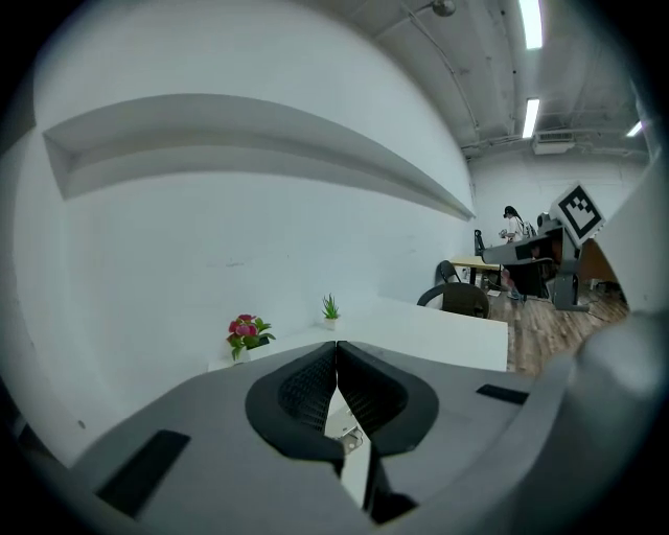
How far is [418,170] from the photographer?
86.5 centimetres

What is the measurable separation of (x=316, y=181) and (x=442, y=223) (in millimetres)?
1680

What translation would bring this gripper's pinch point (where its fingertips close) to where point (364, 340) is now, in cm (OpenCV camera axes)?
(8.8, 18.8, 37.4)

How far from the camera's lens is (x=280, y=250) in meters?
0.524

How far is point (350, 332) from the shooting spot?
53.9cm

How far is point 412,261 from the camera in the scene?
1.115m

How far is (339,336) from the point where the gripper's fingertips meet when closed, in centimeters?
45.3

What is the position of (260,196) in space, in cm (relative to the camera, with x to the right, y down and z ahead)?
(-24.4, -23.0, 46.9)

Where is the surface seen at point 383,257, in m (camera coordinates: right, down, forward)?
(0.276, -0.051, 0.879)

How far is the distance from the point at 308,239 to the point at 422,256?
1.065 m

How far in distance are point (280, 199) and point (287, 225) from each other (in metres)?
0.096

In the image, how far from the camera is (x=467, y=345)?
1.146 feet

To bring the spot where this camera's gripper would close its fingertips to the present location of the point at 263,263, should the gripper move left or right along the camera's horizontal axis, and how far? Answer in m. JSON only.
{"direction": "left", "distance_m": 0.240}

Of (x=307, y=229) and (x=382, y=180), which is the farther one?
(x=382, y=180)

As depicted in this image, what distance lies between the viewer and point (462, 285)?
1060 millimetres

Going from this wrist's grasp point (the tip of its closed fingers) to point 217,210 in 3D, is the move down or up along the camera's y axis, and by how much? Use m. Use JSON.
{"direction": "up", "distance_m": 0.221}

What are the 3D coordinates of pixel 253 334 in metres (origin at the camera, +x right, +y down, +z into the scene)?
(-0.213, 0.180, 0.369)

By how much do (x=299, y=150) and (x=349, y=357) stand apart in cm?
69.4

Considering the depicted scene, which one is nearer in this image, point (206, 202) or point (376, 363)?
point (376, 363)

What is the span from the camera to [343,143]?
1.874ft

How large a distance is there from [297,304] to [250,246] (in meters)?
0.267

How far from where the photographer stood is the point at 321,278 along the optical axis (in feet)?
2.071

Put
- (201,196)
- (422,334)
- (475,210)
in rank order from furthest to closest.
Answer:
(475,210) > (422,334) > (201,196)

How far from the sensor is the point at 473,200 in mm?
2898

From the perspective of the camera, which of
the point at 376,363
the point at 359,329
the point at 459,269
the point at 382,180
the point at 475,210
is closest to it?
the point at 376,363

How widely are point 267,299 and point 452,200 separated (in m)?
2.269

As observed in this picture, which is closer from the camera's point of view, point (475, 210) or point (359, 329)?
point (359, 329)
